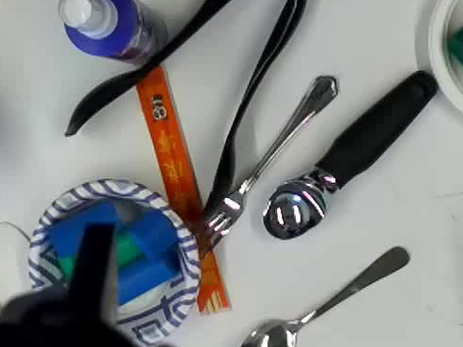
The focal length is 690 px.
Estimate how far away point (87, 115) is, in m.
0.60
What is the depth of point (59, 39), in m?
0.61
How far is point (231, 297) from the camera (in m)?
0.62
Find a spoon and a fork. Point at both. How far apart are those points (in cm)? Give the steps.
Spoon: at (268, 345), depth: about 60.4 cm
Fork: at (223, 214), depth: about 59.7 cm
Offset in the image plane: about 12.3 cm
Depth offset = 60.4 - 59.7 = 0.7 cm
Straight-line distance = sqrt(offset in the image plane^2 + depth offset^2) = sqrt(12.3^2 + 0.7^2) = 12.3 cm
